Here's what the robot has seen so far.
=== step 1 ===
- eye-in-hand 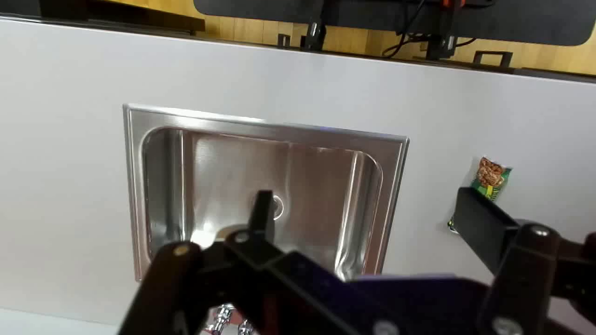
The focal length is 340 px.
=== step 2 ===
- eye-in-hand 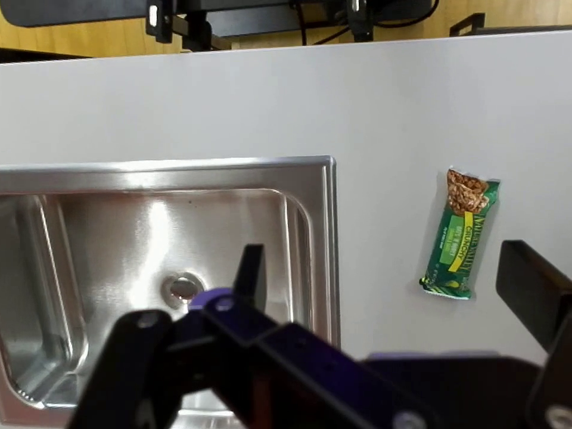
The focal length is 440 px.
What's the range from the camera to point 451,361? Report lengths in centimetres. The distance between the camera and point 451,361 comes out to 9.5cm.
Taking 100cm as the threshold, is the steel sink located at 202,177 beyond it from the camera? No.
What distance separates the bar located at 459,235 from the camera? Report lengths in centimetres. The estimated depth of the bar located at 459,235 from the camera is 44.8cm.
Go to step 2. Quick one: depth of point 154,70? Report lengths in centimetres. The camera is separated from point 154,70 by 47.1cm.
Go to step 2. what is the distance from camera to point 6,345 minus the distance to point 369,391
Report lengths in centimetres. Taking point 369,391 as the reference, point 6,345 is farther away by 52.9cm.
